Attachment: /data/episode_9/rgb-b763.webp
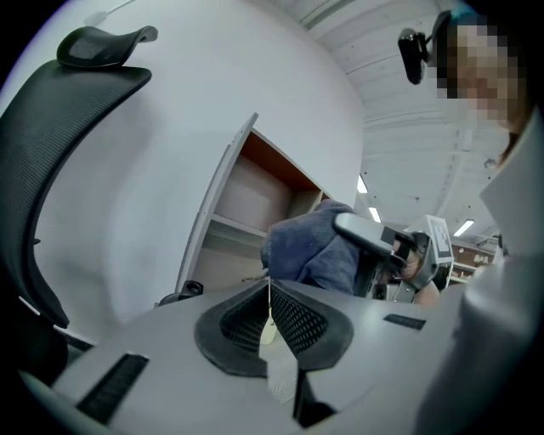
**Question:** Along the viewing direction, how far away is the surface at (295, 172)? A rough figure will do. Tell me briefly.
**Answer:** Roughly 38 centimeters.

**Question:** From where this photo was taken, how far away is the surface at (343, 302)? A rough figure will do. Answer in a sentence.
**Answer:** It's 6 centimeters away.

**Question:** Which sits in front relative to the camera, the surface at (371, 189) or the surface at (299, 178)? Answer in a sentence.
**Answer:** The surface at (299, 178) sits closer.

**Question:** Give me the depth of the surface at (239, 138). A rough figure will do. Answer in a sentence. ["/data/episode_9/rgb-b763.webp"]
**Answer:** It's about 26 centimeters away.

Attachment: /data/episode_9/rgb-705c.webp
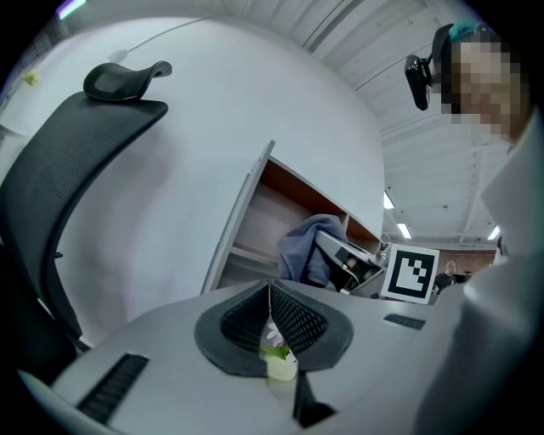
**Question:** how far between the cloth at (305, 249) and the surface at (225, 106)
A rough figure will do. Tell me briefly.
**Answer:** Roughly 52 centimeters in a straight line.

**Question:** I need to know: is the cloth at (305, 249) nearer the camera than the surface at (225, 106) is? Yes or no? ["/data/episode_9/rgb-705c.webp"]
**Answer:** Yes

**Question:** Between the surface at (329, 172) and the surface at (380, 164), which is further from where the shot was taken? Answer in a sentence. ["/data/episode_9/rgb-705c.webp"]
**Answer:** The surface at (380, 164) lies farther out.

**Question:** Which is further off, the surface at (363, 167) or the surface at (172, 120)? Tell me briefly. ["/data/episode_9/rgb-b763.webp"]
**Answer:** Probably the surface at (363, 167).

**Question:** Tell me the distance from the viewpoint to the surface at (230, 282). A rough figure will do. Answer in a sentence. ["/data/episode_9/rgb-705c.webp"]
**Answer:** I'd say 35 centimeters.

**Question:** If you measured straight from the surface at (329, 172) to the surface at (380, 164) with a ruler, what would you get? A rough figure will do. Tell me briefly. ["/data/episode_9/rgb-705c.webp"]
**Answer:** ~73 centimeters

